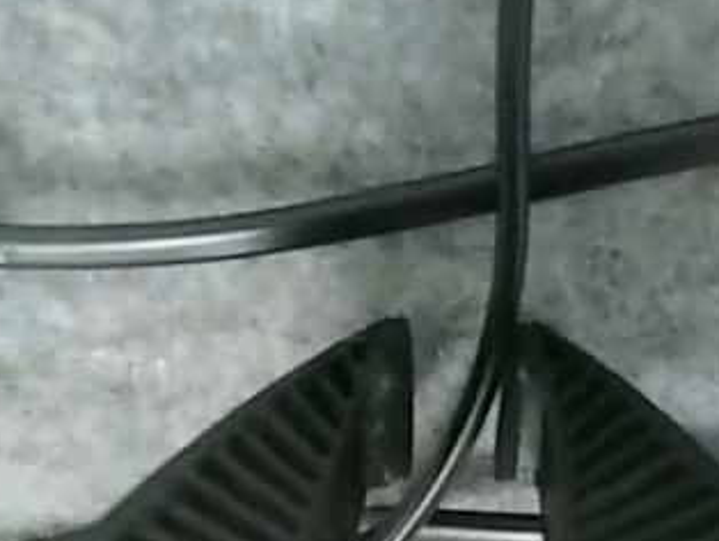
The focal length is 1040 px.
closest to cam between pixel [566, 269] and pixel [607, 539]?
Answer: Pixel [607, 539].
Pixel [330, 253] is less than 23 centimeters from camera, true? Yes or no?
Answer: Yes.
Next: pixel [120, 241] or pixel [92, 496], which is closer to the camera?
Answer: Pixel [120, 241].
distance from camera to pixel [303, 168]?
Answer: Approximately 14.2 centimeters.
what depth is pixel [62, 422] at
Answer: Approximately 16.0 centimeters.
Estimate the real-world distance between pixel [120, 241] and pixel [566, 269].
Answer: Approximately 5.8 centimeters.
